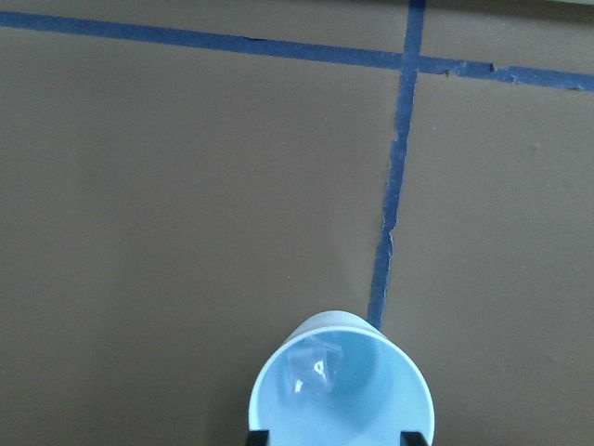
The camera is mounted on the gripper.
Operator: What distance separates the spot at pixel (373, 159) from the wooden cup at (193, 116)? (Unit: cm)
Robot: I'd need a view that shows the wooden cup, and this one doesn't.
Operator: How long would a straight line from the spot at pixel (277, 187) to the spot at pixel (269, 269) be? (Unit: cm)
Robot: In the real scene, the spot at pixel (277, 187) and the spot at pixel (269, 269) are separated by 5.1cm, point to point.
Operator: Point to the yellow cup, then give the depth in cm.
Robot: I don't see a yellow cup.
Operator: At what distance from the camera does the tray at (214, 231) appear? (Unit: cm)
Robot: I can't spot any tray.
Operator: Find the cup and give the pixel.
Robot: (343, 400)
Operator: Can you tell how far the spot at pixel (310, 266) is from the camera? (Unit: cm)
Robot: The distance between the camera and the spot at pixel (310, 266) comes out to 26.0cm.
